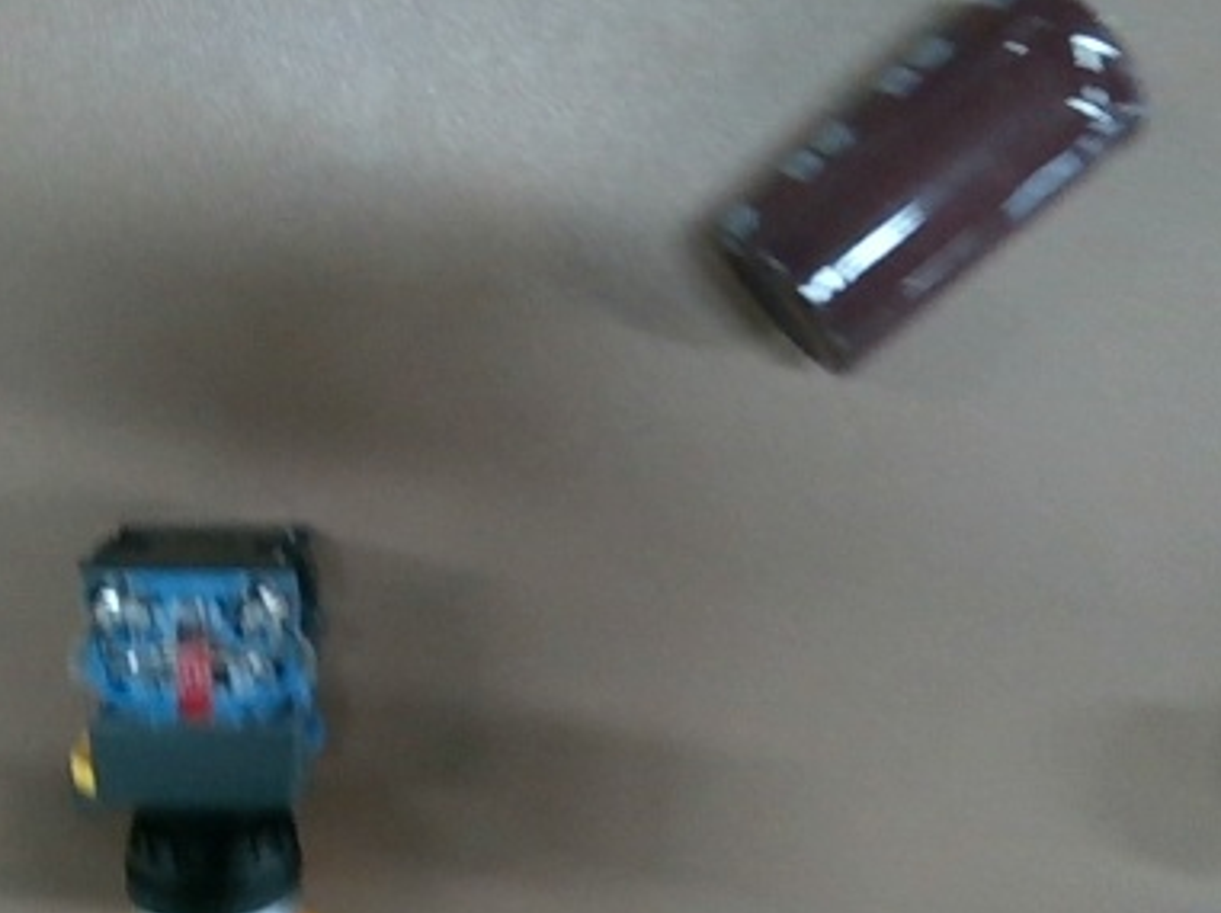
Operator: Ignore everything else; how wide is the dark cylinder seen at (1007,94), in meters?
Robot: about 0.03 m
